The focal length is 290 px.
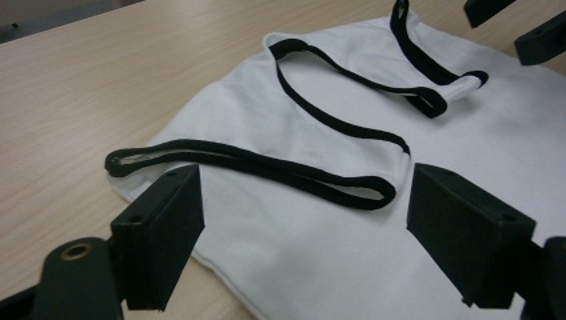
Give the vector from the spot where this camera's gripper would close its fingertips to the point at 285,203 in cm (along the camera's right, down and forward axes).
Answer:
(-0.8, 1.8, 5.7)

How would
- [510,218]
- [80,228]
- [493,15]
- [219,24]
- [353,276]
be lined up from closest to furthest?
1. [510,218]
2. [353,276]
3. [80,228]
4. [493,15]
5. [219,24]

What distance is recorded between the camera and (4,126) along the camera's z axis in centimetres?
22.3

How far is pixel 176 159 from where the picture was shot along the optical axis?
18.7cm

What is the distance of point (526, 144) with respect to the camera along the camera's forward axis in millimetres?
202

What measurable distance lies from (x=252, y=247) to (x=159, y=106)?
0.495ft

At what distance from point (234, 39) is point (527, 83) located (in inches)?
11.03

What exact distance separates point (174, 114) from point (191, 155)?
0.061 m

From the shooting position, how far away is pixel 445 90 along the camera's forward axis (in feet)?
0.753

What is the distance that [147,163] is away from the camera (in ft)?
0.593

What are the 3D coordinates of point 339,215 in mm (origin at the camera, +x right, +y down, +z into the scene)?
(32, 31, 166)

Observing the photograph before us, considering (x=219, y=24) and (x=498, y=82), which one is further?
(x=219, y=24)

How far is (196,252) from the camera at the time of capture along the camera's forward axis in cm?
15.3

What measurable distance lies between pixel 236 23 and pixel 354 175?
0.818ft

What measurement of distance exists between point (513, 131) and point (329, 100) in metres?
0.137

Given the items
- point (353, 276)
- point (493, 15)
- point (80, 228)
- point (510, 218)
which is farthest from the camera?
point (493, 15)

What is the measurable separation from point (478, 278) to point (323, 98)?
188 millimetres

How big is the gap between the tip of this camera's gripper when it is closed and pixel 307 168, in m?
0.069

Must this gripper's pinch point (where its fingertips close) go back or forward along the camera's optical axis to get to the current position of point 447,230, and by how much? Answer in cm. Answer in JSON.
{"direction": "back", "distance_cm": 3.4}

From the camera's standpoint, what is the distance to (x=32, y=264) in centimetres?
15.1

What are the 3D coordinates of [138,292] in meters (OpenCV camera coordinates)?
(-0.034, 0.031, 0.068)

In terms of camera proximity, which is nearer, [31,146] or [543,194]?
[543,194]

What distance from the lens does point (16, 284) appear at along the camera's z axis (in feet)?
0.474

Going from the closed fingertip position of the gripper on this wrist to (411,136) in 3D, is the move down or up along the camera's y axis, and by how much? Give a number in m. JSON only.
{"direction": "up", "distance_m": 0.024}

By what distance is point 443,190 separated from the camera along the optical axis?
81 mm

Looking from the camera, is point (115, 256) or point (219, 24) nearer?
point (115, 256)

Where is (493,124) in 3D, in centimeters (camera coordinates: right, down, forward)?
(15.8, -2.7, 21.6)
